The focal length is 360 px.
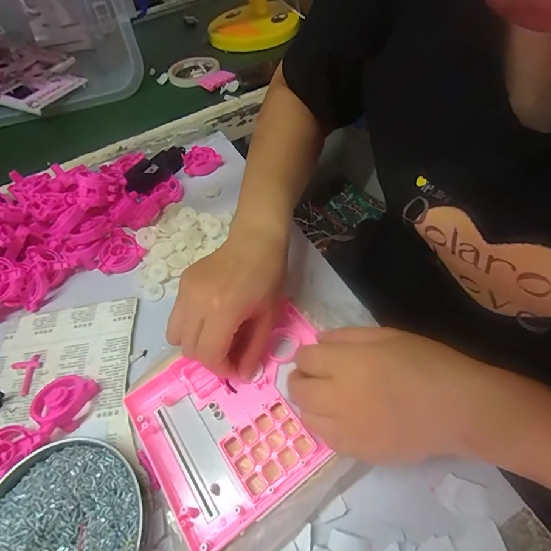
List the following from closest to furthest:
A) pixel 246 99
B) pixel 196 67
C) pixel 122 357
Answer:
pixel 122 357 < pixel 246 99 < pixel 196 67

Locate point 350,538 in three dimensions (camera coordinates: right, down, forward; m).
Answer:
(0.053, 0.188, 0.257)

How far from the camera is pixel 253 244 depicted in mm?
287

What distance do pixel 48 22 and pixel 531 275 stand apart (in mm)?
1028

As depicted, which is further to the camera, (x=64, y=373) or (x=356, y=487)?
(x=64, y=373)

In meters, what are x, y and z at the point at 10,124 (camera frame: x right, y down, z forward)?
(-0.464, -0.264, 0.627)

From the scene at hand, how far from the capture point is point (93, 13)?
2.609ft

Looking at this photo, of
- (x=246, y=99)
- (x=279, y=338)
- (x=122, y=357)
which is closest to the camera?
(x=279, y=338)

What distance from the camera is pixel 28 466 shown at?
0.297m

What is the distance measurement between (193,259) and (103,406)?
0.578 feet

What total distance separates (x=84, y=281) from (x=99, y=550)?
275mm

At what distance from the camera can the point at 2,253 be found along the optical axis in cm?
42.6

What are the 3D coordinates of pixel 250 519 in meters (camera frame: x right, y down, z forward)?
(-0.016, 0.161, 0.237)

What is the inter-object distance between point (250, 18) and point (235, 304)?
747 millimetres

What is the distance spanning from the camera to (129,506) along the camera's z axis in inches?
10.95

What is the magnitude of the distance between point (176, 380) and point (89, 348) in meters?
0.126

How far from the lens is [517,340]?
1.108 feet

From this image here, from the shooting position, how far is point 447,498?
264 millimetres

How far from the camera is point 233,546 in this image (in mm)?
234

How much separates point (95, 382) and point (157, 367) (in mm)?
75

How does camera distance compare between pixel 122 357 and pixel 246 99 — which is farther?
pixel 246 99

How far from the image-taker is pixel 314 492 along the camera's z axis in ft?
0.822

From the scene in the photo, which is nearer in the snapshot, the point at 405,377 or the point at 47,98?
the point at 405,377
